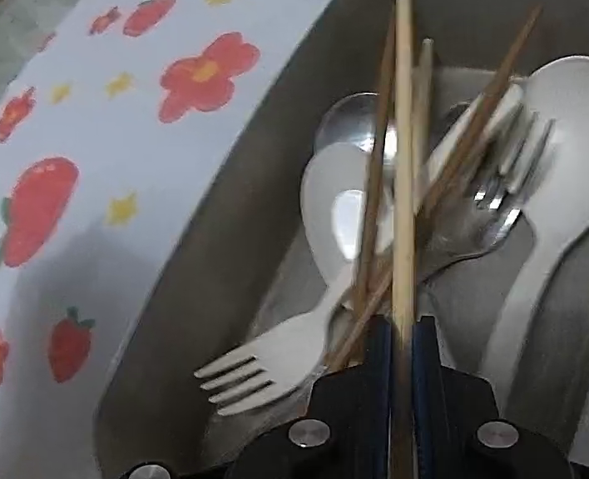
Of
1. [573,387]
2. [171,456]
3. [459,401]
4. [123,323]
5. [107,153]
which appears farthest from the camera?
[107,153]

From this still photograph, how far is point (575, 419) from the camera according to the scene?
0.13m

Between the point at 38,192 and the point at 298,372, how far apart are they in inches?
8.98

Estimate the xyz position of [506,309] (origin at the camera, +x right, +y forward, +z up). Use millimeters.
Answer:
(59, 136, -21)

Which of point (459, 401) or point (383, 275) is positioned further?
point (383, 275)

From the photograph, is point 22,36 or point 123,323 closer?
point 123,323

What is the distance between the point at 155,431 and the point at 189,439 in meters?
0.02

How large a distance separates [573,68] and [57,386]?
26.0 centimetres

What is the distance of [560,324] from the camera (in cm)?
14.5

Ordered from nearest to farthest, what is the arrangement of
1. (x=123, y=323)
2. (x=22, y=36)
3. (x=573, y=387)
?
(x=573, y=387)
(x=123, y=323)
(x=22, y=36)

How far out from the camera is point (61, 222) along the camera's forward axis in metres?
0.28

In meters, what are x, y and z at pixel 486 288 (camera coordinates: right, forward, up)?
(0.063, 0.161, -0.017)

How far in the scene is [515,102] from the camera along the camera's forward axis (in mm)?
160

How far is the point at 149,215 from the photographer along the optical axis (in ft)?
0.81

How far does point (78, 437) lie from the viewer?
205mm

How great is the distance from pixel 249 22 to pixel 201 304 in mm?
201

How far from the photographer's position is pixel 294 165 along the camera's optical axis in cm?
19.1

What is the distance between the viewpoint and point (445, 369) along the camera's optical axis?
98 mm

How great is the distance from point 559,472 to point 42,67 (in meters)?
0.47

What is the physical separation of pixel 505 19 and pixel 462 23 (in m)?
0.02

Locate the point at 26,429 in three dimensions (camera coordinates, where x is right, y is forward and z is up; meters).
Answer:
(-0.139, 0.221, -0.095)

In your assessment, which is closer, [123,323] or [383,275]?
[383,275]

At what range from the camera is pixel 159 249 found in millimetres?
234
